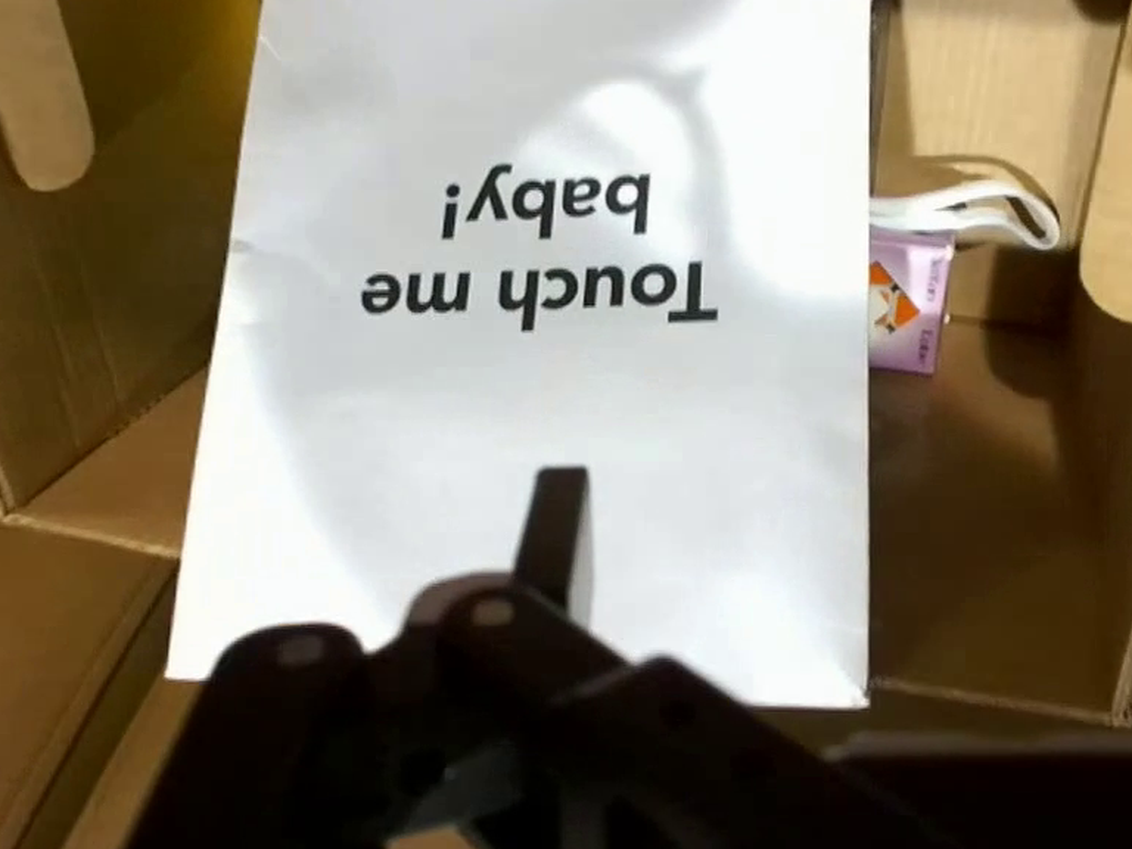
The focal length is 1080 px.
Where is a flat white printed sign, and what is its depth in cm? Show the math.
Position in the image: (565, 419)
Opposite edges: (223, 290), (865, 290)
Apparent size = 865 - 223 = 642 px
Real size ~ 23.2 cm
Distance = focal length * real size / apparent size = 1080 * 23.2 / 642 = 39.0 cm
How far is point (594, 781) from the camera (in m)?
0.09
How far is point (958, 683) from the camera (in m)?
0.34
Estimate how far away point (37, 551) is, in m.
0.40
